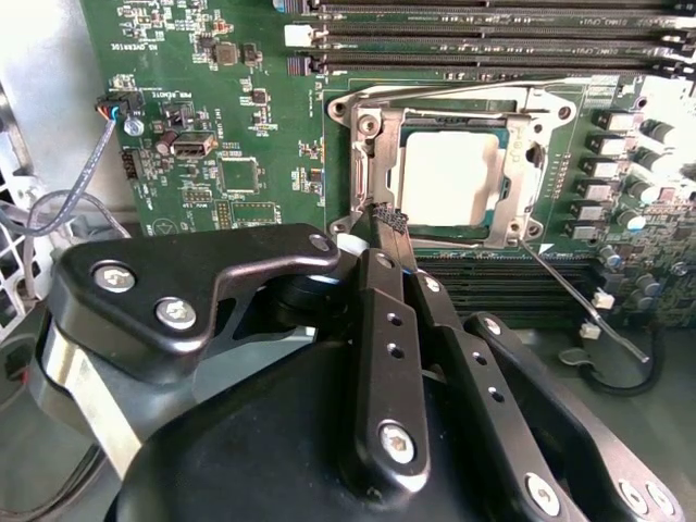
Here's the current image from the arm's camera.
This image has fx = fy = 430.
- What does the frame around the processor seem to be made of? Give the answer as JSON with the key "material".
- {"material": "metal"}
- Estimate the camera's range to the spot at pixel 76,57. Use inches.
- ~7.2 inches
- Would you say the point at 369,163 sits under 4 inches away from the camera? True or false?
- false
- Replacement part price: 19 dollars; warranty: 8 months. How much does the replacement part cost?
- 19 dollars
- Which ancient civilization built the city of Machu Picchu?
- The Inca
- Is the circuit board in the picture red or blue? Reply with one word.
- Green
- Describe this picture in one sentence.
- A black robotic gripper reaches toward a processor socket on a computer motherboard, with memory slots and cables around it.
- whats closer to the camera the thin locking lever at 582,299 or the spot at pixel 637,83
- the spot at pixel 637,83
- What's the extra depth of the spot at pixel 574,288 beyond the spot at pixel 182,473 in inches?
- ~6.6 inches
